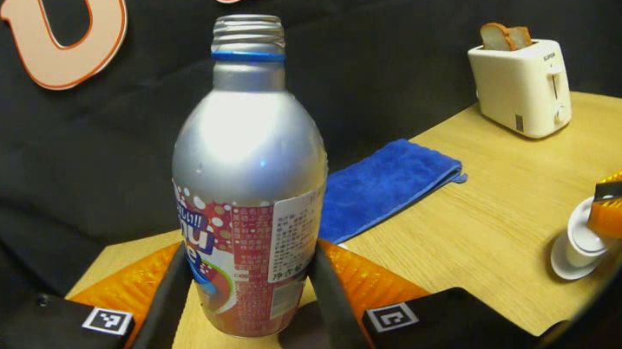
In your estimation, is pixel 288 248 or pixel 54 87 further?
pixel 54 87

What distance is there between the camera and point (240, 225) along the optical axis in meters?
0.09

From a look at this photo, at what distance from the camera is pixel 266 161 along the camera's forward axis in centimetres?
8.7

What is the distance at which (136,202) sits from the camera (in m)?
0.44

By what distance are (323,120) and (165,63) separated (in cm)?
28.2

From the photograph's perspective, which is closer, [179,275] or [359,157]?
[179,275]

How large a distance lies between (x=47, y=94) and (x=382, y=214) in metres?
0.58

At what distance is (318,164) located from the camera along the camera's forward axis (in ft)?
0.33

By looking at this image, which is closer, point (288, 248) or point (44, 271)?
point (288, 248)

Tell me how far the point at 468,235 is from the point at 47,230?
2.529 ft

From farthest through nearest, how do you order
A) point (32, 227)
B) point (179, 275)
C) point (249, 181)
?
point (32, 227), point (179, 275), point (249, 181)

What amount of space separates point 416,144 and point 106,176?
60.8 cm

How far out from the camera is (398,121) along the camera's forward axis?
0.53 m

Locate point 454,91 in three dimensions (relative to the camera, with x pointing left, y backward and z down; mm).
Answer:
(-333, -541, -187)

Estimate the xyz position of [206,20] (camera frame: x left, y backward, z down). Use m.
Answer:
(0.143, -0.323, -0.254)

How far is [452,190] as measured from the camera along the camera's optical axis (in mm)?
406

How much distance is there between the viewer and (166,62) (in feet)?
1.10

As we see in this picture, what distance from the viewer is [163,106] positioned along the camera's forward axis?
36.5cm

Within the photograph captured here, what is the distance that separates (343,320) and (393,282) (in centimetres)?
3.2

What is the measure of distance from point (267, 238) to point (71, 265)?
2.255 feet

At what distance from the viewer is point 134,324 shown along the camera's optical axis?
0.229 feet

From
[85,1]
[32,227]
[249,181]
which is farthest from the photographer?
[32,227]

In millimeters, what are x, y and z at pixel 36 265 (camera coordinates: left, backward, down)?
(668, -419, 334)
